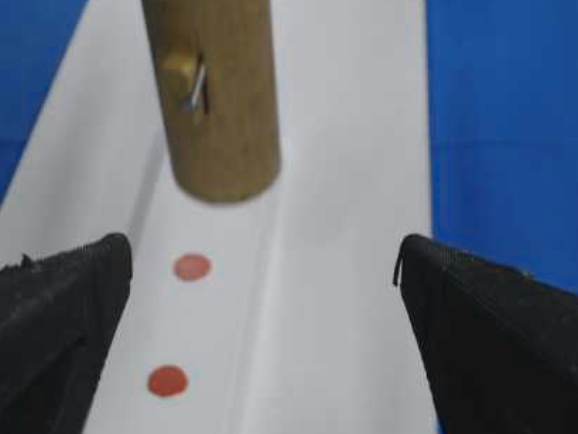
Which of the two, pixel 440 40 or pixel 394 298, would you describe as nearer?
pixel 394 298

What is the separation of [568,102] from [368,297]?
189 millimetres

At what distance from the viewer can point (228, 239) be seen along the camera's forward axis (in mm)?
423

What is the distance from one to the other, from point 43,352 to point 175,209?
317mm

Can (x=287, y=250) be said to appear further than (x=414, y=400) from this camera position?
Yes

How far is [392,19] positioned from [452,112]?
0.096 meters

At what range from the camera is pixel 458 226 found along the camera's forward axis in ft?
1.495

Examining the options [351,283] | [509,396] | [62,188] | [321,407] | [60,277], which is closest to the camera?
[509,396]

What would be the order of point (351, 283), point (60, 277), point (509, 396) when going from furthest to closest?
1. point (351, 283)
2. point (60, 277)
3. point (509, 396)

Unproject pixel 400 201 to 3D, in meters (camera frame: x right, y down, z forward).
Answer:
(0.058, -0.008, 0.468)

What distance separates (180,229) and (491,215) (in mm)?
158

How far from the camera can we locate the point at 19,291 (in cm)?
12.3

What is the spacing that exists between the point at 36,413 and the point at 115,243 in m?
0.034

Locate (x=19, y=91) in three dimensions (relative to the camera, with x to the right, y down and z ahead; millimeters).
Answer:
(-165, -77, 545)

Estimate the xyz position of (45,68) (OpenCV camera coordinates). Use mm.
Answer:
(-153, -93, 561)

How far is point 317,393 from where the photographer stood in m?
0.388

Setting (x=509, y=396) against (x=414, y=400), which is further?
(x=414, y=400)

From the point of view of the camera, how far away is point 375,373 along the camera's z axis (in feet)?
1.294

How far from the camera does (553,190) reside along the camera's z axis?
0.473m

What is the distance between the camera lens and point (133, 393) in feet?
1.193

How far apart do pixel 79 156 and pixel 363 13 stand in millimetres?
212

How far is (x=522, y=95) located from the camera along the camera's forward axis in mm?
528

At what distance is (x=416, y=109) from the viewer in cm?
51.9
